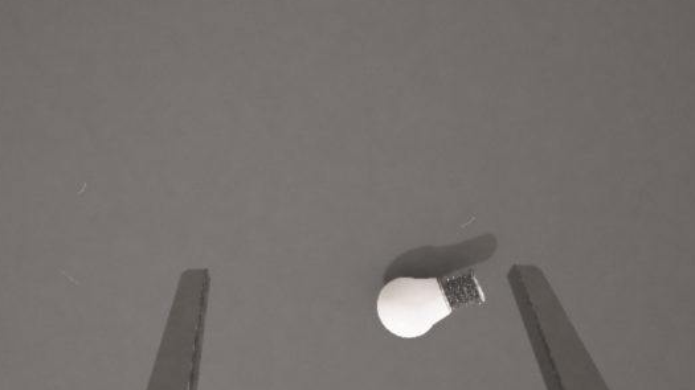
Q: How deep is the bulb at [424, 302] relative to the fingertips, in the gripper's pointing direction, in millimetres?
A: 40 millimetres.
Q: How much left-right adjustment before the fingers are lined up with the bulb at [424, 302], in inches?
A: Right 1.8 inches.
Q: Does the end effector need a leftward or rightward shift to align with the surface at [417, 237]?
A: Right.
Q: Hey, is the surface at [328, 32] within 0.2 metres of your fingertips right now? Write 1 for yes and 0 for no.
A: 1
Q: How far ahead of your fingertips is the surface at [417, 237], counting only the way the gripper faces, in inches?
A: 2.6 inches.
